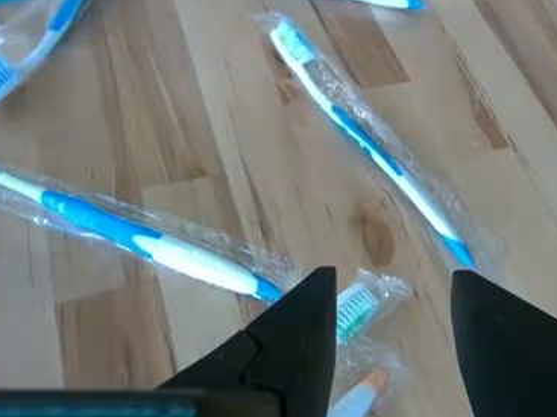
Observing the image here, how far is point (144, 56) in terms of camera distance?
30.4 centimetres

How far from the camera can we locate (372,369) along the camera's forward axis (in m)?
0.221

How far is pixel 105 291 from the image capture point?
23.3cm

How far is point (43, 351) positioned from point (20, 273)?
38 mm

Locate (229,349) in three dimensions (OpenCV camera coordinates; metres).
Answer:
(-0.007, 0.020, 0.070)

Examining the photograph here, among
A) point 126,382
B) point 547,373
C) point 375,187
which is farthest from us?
point 375,187

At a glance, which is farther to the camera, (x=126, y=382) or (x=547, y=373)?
(x=126, y=382)

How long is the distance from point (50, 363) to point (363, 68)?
0.237m

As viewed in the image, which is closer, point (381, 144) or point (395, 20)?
point (381, 144)

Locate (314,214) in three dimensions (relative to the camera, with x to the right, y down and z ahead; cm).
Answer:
(2.0, 0.3, 26.1)

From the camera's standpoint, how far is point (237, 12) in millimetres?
331

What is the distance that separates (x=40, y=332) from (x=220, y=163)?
4.53 inches

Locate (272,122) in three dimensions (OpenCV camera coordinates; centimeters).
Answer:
(-0.3, -5.0, 28.9)

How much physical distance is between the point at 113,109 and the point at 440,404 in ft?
0.747

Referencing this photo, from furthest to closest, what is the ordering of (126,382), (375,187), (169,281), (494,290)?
(375,187) > (169,281) > (126,382) > (494,290)

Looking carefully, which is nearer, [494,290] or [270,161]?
[494,290]

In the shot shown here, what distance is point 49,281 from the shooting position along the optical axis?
234 mm

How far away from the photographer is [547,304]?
24.5cm

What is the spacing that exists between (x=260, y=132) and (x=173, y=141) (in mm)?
47

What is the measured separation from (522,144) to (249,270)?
0.195 m

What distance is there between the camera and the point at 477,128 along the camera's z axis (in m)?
0.303

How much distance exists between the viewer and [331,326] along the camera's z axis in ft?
0.290

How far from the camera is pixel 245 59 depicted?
311 millimetres
